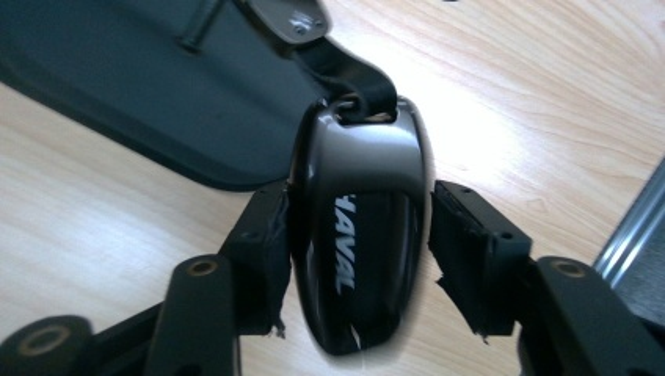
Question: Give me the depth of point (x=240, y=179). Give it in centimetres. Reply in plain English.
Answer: In camera coordinates, point (x=240, y=179) has a depth of 28.9 centimeters.

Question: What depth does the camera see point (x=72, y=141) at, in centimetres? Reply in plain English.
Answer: The picture puts point (x=72, y=141) at a depth of 28.1 centimeters.

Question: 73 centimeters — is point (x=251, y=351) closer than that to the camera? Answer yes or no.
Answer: Yes

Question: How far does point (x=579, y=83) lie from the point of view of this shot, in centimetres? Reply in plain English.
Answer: From the viewpoint of this photo, point (x=579, y=83) is 29.1 centimeters away.

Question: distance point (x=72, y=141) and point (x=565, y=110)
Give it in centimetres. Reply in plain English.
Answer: Measured in 3D, the distance from point (x=72, y=141) to point (x=565, y=110) is 41.9 centimeters.

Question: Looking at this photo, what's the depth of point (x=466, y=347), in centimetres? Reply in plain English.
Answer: Point (x=466, y=347) sits 32.1 centimeters from the camera.

